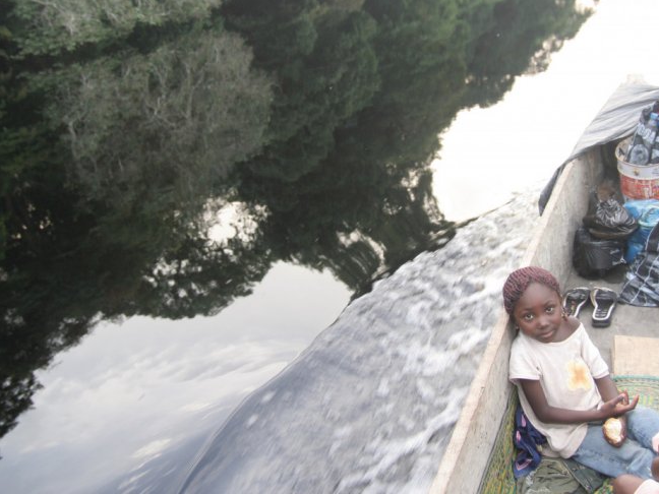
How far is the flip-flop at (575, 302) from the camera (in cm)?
541.8
